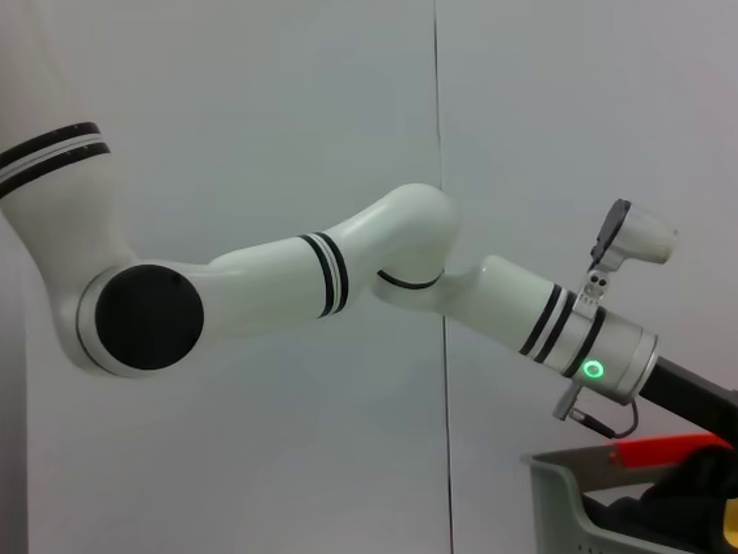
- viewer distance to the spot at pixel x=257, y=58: 802 millimeters
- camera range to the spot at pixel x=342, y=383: 780 millimeters
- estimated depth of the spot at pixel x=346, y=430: 776 millimeters
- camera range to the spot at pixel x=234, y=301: 485 millimeters
